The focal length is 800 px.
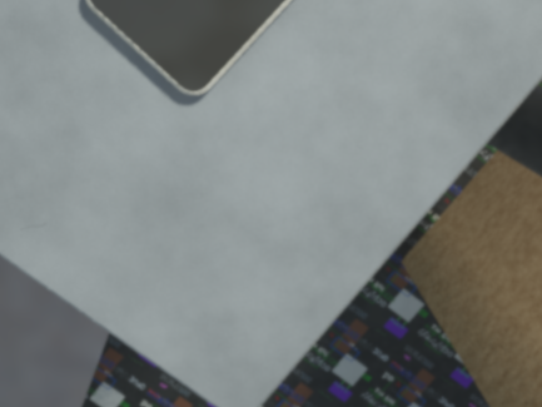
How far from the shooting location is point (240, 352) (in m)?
0.407

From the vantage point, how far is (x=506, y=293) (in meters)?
1.029

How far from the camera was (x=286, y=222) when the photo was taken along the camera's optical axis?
1.280 ft

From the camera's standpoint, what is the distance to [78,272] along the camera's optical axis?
39.2cm

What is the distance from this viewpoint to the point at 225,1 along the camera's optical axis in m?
0.354

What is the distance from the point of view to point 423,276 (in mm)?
1267

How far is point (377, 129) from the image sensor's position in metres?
0.380

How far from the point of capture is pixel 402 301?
1.397 meters

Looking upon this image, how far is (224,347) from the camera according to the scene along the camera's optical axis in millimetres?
406

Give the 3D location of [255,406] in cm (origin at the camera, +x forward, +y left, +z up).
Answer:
(41.5, 0.8, -10.4)
